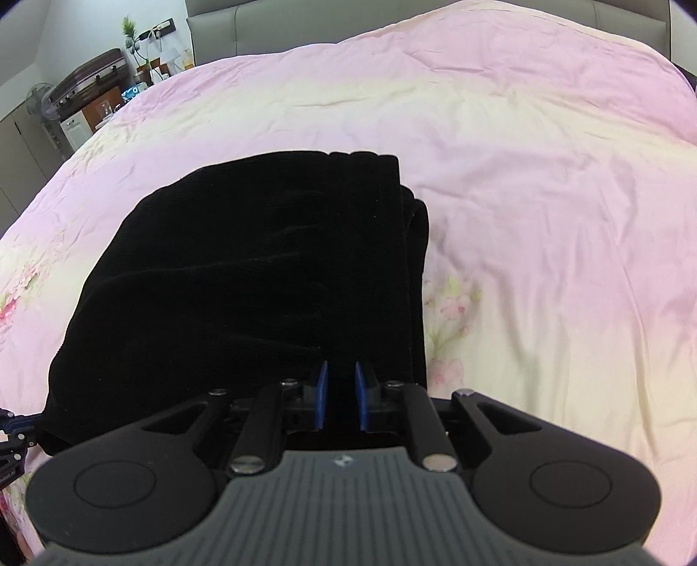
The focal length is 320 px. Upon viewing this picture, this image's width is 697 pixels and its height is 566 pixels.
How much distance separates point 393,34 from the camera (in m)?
0.64

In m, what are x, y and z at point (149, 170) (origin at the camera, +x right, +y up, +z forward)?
(-0.336, 0.208, 0.452)

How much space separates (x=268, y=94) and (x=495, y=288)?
1.887 feet

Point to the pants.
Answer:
(261, 270)

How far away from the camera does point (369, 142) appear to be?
359 mm

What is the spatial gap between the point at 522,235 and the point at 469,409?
0.21m

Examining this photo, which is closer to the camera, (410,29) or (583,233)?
(583,233)

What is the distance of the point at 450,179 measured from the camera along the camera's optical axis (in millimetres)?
294

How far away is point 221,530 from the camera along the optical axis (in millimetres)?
37

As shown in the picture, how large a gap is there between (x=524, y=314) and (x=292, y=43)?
3.800ft

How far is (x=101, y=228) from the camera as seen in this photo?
1.231 feet

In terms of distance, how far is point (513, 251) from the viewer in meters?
0.23

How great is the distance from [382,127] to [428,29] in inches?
18.85

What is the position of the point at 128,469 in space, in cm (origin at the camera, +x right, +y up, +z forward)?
(-4.3, -3.5, 4.6)

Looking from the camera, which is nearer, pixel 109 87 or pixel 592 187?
pixel 592 187

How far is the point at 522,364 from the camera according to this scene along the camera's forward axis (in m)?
0.18

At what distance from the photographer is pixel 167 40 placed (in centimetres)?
115.7

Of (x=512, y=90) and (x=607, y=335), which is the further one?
(x=512, y=90)
